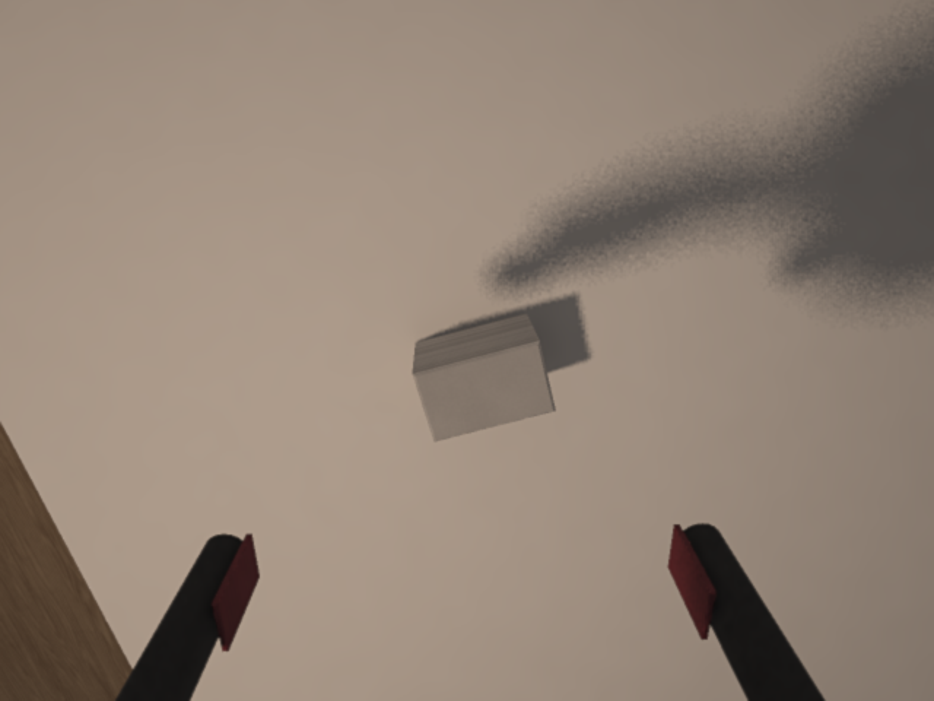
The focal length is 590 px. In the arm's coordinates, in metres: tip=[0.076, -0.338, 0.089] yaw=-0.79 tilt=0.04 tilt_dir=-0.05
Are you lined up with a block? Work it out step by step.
Block: at (482, 377)
Spot straight below the gripper: (453, 380)
Offset right in the picture ~ 0.011 m
Offset up in the picture ~ 0.001 m
Picture right, in the arm's axes = (cos(yaw), sin(yaw)) = (cos(-0.79), sin(-0.79)) = (0.704, -0.710)
Picture up, in the arm's axes = (-sin(yaw), cos(yaw)) = (0.710, 0.704)
Move = offset right * picture right + offset up * picture up = 0.011 * (0.704, -0.710) + 0.001 * (0.710, 0.704) = (0.008, -0.007) m
New position = tip + move = (0.076, -0.338) + (0.008, -0.007) = (0.084, -0.345) m
Distance to move = sqrt(0.008**2 + (-0.007)**2) = 0.011 m
Lined up (within 0.02 m)? 0.011 < 0.02, so yes
